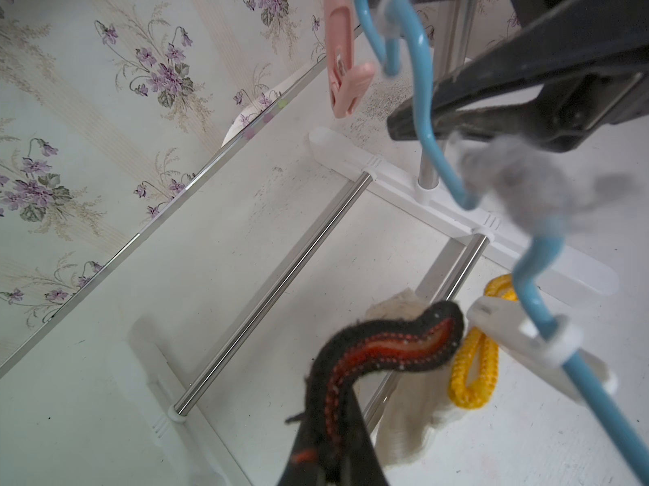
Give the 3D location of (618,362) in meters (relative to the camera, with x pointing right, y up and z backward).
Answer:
(0.281, -0.107, -0.251)

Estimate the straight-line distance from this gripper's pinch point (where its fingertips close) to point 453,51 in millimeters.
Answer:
213

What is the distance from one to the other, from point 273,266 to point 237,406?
16.1 cm

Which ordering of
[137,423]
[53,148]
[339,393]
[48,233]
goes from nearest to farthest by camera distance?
[339,393]
[137,423]
[53,148]
[48,233]

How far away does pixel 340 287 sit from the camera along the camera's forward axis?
1.131 feet

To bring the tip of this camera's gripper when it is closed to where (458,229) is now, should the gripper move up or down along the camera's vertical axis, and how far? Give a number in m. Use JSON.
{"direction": "up", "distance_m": 0.064}

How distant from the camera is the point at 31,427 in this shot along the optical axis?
1.192 ft

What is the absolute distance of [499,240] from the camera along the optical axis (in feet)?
0.958

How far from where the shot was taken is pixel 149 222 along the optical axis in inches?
19.35

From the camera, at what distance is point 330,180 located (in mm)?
420

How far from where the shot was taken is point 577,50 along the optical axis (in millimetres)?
75

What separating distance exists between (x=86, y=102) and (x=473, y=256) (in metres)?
0.519

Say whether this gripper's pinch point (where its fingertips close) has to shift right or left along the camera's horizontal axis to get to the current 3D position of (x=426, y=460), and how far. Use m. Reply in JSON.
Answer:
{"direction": "right", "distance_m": 0.093}

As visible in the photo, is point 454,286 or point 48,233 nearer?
point 454,286

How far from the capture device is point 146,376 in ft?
1.017

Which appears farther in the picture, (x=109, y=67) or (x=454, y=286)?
(x=109, y=67)

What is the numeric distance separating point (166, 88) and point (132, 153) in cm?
10.8

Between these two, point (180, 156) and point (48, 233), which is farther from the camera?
point (180, 156)

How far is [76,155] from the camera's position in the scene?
1.269ft

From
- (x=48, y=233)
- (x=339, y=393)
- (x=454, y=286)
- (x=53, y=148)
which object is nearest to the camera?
(x=339, y=393)

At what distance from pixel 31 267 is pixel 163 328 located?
0.216 metres

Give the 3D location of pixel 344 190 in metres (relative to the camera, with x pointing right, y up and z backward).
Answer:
(0.030, 0.073, -0.407)

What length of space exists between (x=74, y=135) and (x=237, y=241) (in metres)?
0.247

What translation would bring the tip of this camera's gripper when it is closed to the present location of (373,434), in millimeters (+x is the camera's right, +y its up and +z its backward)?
(45, -127, -173)

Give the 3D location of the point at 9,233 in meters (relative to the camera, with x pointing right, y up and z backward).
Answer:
(-0.413, 0.012, -0.374)

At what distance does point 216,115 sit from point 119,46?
15.5 cm

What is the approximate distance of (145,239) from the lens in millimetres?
475
